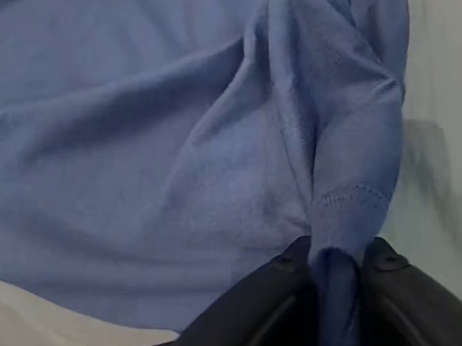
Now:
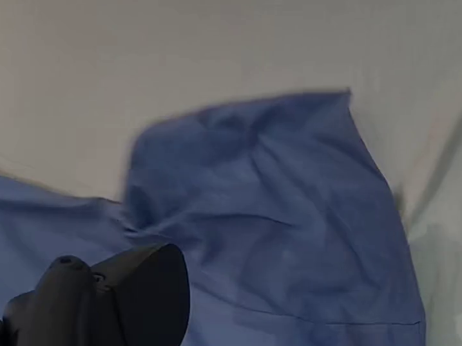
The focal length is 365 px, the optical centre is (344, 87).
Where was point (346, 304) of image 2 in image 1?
out of view
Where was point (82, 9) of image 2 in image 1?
out of view
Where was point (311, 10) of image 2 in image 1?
out of view
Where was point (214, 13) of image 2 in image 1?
out of view
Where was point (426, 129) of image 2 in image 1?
out of view
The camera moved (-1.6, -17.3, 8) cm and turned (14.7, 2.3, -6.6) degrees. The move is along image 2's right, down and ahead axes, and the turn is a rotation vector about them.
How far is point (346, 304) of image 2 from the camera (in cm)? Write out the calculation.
In image 1: out of view, so can't triangulate
Estimated depth ≈ 20.9 cm
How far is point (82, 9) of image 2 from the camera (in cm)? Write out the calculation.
In image 1: out of view, so can't triangulate
Estimated depth ≈ 38.0 cm
